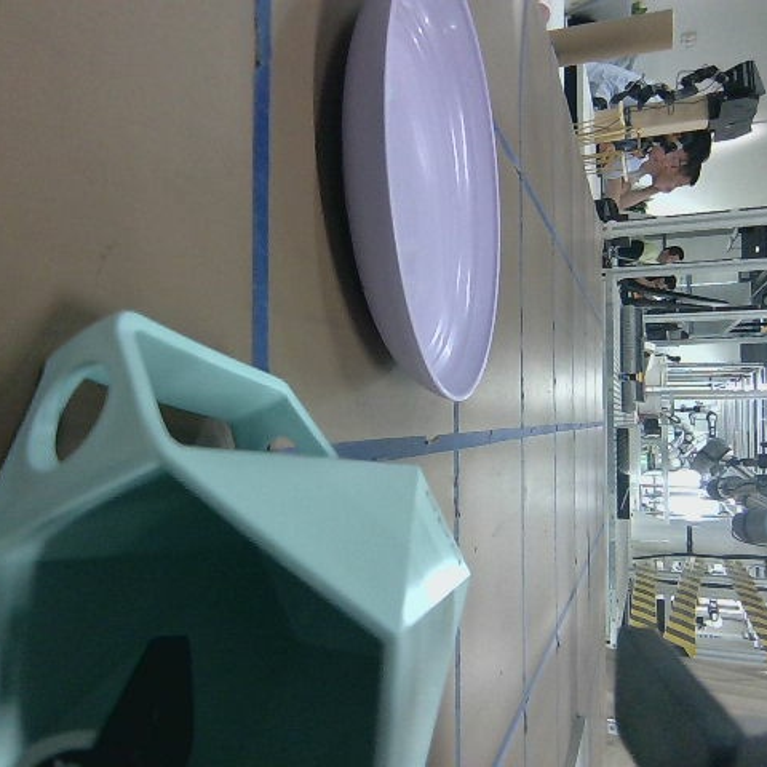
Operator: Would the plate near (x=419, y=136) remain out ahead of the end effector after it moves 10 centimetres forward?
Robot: Yes.
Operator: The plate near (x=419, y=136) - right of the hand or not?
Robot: Yes.
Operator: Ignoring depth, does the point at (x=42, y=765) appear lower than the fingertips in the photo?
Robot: Yes.
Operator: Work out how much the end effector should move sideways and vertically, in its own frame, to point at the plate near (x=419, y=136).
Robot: 2.4 centimetres right / 15.8 centimetres up.
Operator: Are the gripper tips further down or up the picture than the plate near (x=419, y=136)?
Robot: Down.
